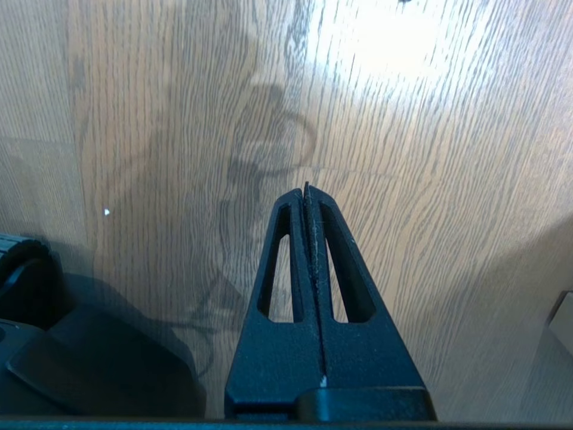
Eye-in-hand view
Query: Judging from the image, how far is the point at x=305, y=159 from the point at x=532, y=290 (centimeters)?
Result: about 34.0 centimeters
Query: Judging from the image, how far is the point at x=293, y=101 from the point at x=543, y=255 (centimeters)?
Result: about 35.7 centimeters
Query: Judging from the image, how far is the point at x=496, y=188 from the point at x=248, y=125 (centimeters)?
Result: about 28.9 centimeters
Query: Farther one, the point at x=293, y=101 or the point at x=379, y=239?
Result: the point at x=379, y=239
